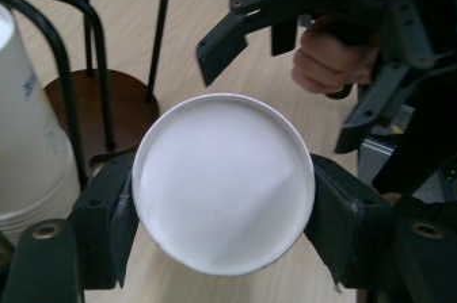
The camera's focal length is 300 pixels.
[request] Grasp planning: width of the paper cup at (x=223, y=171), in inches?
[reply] about 2.0 in
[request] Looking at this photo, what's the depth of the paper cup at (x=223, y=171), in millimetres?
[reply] about 85 mm
